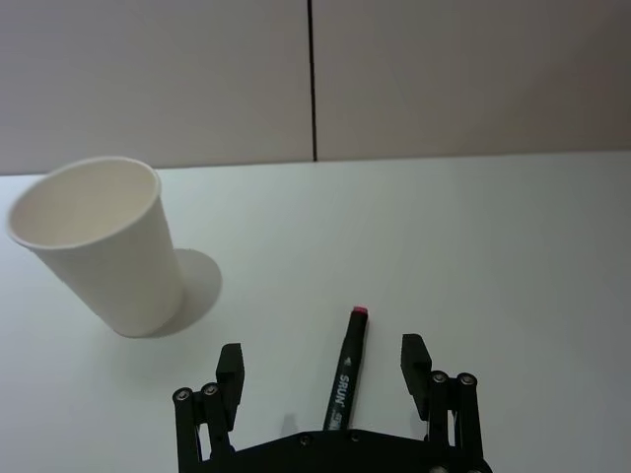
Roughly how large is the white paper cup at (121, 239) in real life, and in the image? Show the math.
Real span ≈ 12.5 cm
Opposite edges: (49, 173), (181, 293)
Apparent span = √((181 - 49)² + (293 - 173)²) = 178 px
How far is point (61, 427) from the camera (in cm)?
26.3
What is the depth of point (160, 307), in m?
0.299
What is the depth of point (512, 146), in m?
0.454
